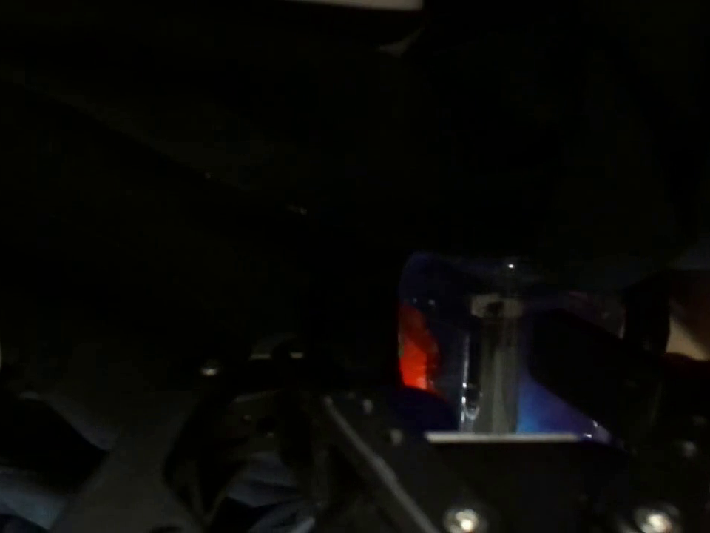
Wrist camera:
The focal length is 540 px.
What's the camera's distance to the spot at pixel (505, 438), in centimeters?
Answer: 10.1 cm
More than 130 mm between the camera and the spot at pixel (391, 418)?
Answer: no
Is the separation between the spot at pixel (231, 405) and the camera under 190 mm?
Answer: yes
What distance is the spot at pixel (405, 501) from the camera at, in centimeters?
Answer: 7.3 cm
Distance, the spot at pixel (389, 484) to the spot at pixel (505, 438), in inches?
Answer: 1.3 in
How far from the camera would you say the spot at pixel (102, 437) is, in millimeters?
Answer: 153 mm
